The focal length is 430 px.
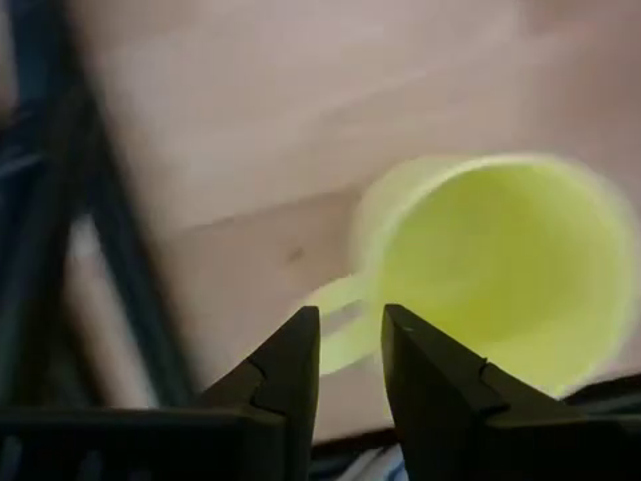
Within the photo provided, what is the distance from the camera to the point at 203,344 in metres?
0.243

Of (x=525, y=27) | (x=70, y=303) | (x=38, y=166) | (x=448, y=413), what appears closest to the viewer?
(x=448, y=413)

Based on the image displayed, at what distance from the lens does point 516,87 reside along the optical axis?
8.33 inches

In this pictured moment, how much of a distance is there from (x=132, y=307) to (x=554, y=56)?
0.241 m

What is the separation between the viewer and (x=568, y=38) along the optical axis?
0.677ft

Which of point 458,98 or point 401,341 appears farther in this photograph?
point 458,98

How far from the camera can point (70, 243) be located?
15.7 centimetres

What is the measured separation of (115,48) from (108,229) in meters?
0.087

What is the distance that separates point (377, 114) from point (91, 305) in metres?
0.185

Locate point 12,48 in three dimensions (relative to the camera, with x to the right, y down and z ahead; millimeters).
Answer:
(-129, -80, 174)

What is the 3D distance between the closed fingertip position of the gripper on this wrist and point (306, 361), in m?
0.037

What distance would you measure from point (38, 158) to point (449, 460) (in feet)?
0.538

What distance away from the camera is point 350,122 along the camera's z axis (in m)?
0.215

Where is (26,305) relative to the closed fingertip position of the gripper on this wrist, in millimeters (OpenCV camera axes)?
(-97, 0, 19)

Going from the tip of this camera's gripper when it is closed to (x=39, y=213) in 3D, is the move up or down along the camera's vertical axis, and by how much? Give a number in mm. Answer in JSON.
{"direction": "up", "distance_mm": 30}

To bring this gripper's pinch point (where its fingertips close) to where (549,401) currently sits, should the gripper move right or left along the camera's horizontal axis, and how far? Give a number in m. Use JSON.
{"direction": "right", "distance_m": 0.026}

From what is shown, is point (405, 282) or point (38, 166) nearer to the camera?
point (38, 166)

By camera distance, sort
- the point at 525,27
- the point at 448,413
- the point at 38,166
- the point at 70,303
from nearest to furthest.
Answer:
the point at 448,413
the point at 38,166
the point at 525,27
the point at 70,303

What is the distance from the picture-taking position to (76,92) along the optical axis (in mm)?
184

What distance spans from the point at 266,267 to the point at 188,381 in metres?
0.080

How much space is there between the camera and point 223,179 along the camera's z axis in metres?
0.220

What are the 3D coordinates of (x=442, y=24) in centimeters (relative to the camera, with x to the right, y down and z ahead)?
(5.7, -10.1, 20.5)

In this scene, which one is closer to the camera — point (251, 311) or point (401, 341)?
point (401, 341)

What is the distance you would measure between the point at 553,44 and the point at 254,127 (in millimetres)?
147

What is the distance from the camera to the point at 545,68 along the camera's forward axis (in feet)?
0.688

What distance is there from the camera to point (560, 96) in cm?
21.3

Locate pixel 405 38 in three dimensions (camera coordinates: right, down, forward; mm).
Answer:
(40, -95, 206)
